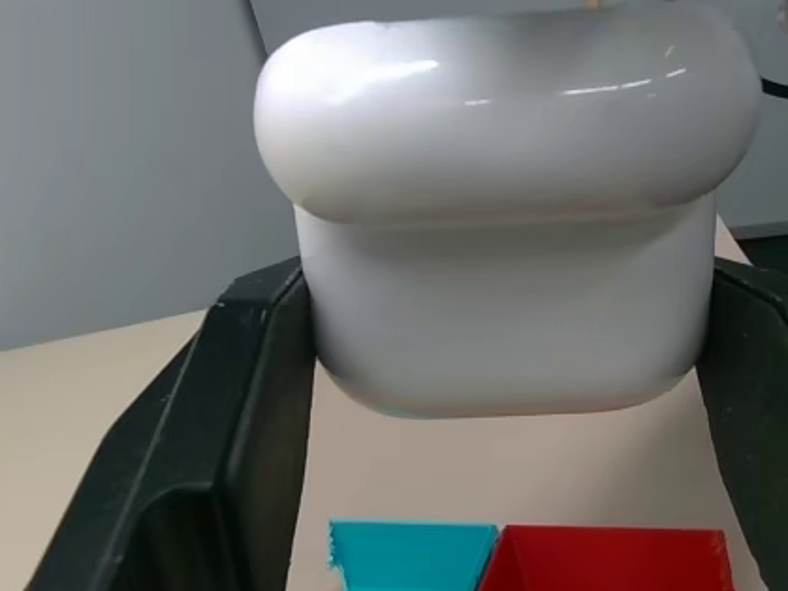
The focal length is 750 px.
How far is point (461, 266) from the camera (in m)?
0.082
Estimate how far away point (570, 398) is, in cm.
8.8
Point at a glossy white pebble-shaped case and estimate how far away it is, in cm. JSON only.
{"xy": [508, 232], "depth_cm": 8.0}
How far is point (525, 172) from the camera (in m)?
0.072
